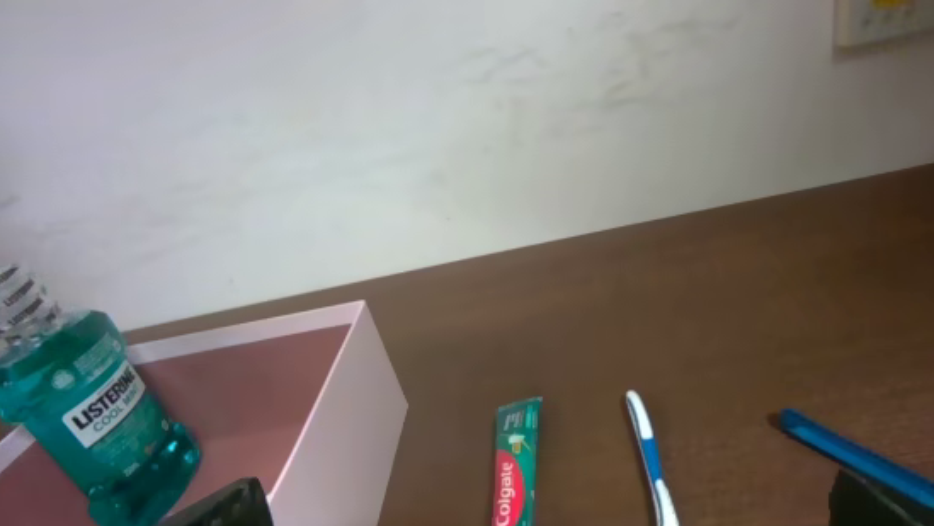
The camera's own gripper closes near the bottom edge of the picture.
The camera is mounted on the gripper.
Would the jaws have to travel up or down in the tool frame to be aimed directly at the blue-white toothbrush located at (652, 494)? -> down
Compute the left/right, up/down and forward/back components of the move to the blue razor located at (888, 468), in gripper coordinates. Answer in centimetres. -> 17.7 cm right, 11.7 cm down, 14.5 cm forward
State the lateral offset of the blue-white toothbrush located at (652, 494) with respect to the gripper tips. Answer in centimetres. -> 6.3 cm right
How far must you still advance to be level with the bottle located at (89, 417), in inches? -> 7.4 in
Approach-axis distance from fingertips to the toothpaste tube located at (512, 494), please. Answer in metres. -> 0.152 m
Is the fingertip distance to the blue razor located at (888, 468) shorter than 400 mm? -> yep
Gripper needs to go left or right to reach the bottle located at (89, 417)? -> left
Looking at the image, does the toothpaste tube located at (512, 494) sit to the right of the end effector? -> nope
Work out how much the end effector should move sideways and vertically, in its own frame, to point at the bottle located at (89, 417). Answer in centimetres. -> 26.0 cm left, 12.1 cm down
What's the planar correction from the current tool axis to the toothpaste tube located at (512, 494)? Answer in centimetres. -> 1.2 cm left, 14.1 cm down
